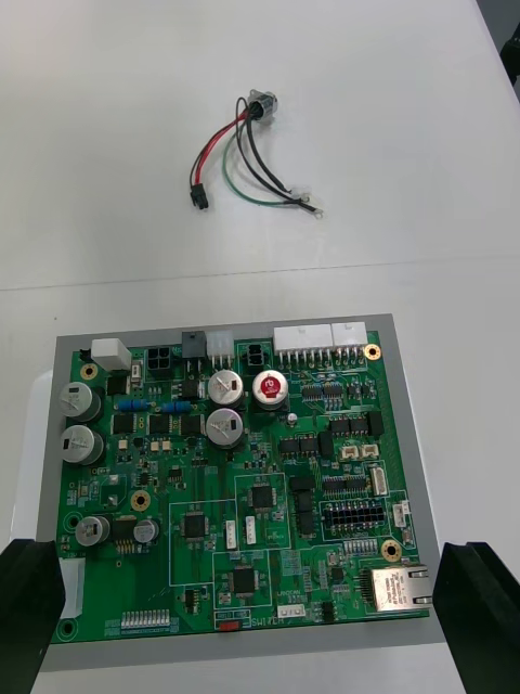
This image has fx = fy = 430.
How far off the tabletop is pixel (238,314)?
0.0 centimetres

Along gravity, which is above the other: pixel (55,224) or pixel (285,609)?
pixel (285,609)

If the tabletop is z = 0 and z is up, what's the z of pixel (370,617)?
12.9 centimetres

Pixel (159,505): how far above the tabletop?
13.1 centimetres

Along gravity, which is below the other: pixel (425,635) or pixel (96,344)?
pixel (425,635)

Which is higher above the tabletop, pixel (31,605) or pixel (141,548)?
pixel (31,605)

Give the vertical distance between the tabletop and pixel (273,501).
13.2 centimetres

